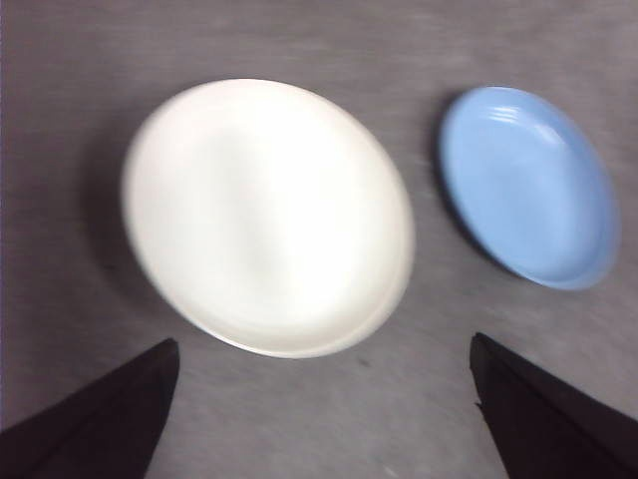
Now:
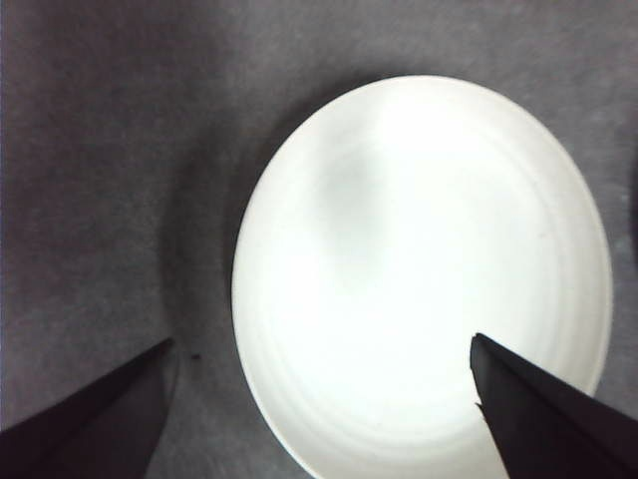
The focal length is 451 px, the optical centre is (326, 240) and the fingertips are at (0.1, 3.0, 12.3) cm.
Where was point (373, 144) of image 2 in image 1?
[233, 126]
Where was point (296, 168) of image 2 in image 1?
[176, 133]
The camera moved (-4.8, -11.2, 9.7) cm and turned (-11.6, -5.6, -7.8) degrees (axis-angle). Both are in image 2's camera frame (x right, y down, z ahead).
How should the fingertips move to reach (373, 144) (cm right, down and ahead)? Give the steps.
In image 1: (233, 126)
Lens distortion: small
Corrected for the turn = (233, 126) rotated by (11.6, 5.6, 7.8) degrees = (296, 15)
Parallax in y = 15 - 144 = -129 px
Pixels from centre = 15 - 240 = -225 px
Depth = (focal length · move down - pixels from centre · move ahead) / parallax = (451 · (-11.2) - (-225) · 9.7) / (-129) = (-5051.2 - (-2182.5)) / (-129) = -2868.7 / (-129) = 22.2 cm
Right of the camera = (x - centre x) · depth / focal length = (373 - 326) · 22.2 / 451 = 2.3 cm
Down from the camera = (y - centre y) · depth / focal length = (144 - 240) · 22.2 / 451 = -4.7 cm
Offset = (right, down, depth) - fingertips = (2.3, -4.7, 22.2) - (0.1, 3.0, 12.3) = (2.2, -7.7, 9.9) cm
Would the fingertips close on that exact spot? no
